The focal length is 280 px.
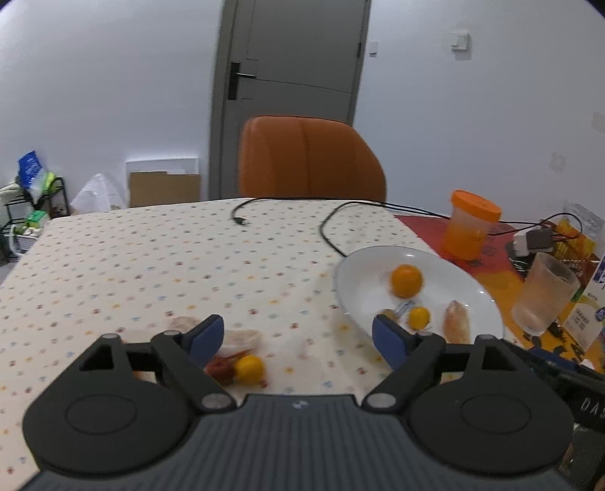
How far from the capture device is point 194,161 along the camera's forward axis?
152.9 centimetres

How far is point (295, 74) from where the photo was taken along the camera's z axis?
4.676 feet

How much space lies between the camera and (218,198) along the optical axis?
170.4cm

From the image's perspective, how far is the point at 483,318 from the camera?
28.1 cm

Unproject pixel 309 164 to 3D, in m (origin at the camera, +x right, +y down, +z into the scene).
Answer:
(0.024, -0.240, 0.735)

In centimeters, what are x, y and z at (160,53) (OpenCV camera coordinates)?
(-77.7, -111.7, 113.1)

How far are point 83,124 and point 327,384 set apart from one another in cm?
183.8

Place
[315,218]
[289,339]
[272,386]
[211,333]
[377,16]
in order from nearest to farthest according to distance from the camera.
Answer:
[211,333], [272,386], [289,339], [315,218], [377,16]

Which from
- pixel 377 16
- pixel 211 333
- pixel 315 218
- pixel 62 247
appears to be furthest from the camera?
pixel 377 16

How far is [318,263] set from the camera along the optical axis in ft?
1.256

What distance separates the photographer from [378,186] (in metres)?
0.800

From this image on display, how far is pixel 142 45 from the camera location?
1064 mm

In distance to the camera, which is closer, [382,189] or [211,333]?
[211,333]

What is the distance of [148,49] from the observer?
3.579ft

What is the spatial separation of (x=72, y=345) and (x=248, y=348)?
18.5cm

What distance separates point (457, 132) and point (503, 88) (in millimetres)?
289

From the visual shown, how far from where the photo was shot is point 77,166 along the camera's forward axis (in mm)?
1278

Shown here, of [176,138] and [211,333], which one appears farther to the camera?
[176,138]

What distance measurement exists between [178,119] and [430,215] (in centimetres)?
144.3

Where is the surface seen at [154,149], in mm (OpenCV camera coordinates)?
(-861, -612, 1428)

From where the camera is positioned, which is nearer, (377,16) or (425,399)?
(425,399)

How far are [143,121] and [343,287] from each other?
5.267ft

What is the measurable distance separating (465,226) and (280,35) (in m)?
1.524
